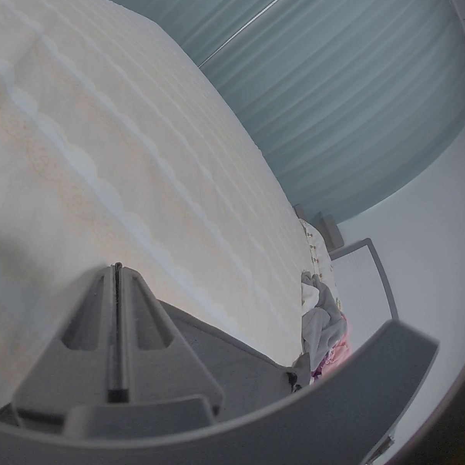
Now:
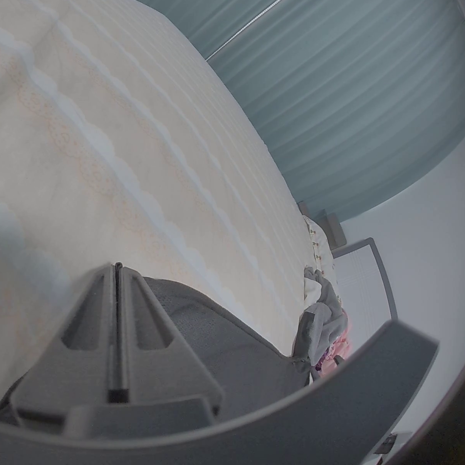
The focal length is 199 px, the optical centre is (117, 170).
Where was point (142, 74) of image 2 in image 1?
[130, 86]
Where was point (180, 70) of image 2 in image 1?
[171, 79]
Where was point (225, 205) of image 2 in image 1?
[216, 218]
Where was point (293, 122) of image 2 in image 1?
[287, 126]
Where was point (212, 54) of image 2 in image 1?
[206, 59]
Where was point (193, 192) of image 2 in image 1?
[181, 207]
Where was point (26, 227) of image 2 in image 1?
[4, 256]
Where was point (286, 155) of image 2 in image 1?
[281, 160]
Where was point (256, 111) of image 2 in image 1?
[249, 116]
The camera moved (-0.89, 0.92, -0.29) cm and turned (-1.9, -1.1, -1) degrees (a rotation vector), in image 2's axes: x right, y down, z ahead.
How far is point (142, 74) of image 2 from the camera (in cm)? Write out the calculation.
In image 1: (130, 86)
Lens distortion: too large to triangulate
Estimated depth ≈ 23.9 cm
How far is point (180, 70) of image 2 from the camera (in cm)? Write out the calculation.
In image 1: (171, 79)
Lens distortion: too large to triangulate
Estimated depth ≈ 39.2 cm
